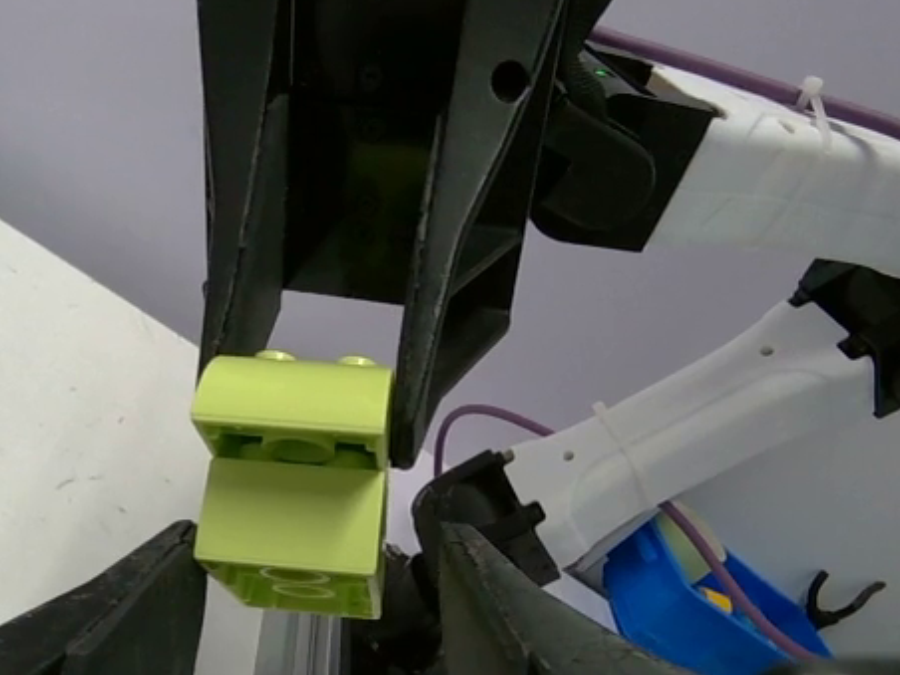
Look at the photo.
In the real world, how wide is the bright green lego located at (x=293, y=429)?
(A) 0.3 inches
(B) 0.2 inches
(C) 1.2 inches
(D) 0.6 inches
(C)
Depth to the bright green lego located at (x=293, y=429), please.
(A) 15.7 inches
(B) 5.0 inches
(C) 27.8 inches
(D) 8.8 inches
(B)
